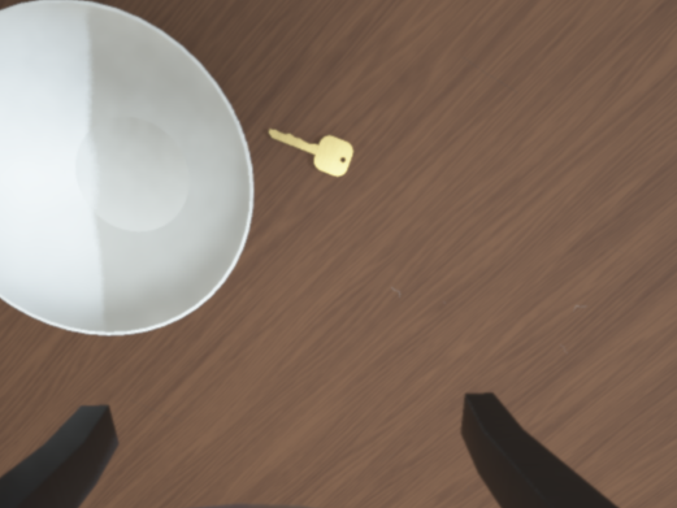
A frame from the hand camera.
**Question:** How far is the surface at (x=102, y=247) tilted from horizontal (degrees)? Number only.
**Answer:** 39

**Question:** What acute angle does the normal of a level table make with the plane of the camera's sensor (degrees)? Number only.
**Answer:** 76

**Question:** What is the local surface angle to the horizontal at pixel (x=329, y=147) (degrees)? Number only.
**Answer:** 1

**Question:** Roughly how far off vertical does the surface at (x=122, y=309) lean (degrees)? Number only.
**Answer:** 24

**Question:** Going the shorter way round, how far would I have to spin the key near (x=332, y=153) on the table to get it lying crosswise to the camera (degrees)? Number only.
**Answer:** 21

